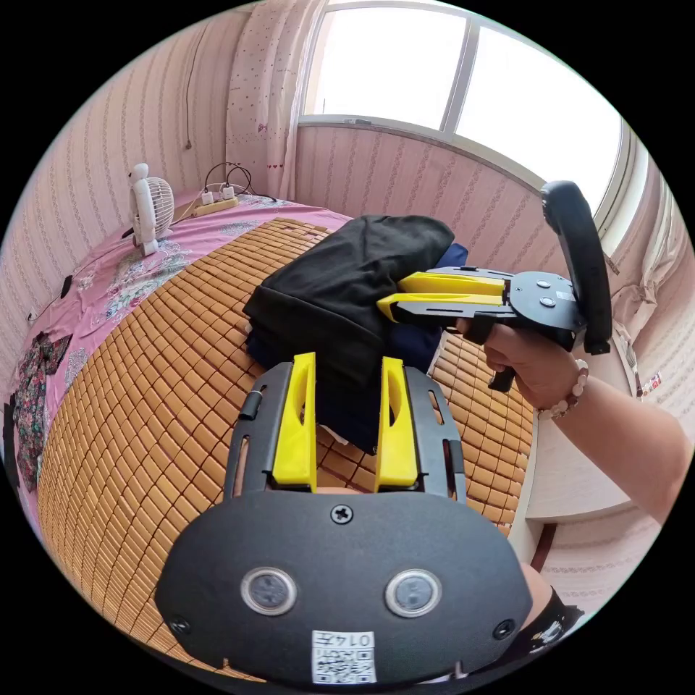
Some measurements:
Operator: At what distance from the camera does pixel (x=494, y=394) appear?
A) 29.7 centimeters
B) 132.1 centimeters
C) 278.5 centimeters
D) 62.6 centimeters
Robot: A)
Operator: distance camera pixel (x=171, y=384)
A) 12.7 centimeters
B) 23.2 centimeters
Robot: B)
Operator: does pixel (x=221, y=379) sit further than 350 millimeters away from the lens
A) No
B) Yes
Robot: A)
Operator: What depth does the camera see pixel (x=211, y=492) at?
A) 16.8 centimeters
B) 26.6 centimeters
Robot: A)
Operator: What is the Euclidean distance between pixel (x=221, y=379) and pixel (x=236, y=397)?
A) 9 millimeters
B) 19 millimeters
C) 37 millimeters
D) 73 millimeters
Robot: C)
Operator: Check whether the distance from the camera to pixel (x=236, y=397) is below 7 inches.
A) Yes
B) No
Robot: B)
